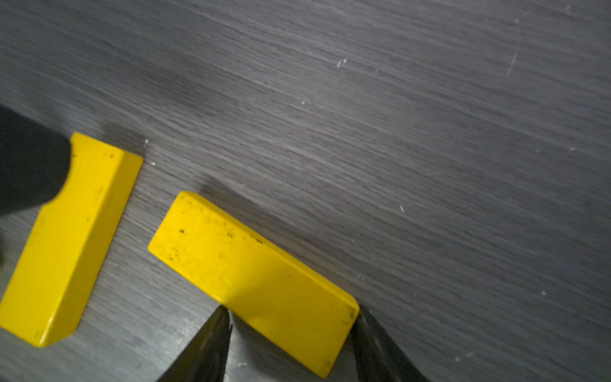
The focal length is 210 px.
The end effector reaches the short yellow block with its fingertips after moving 2 cm left, 2 cm up and 0 cm forward.
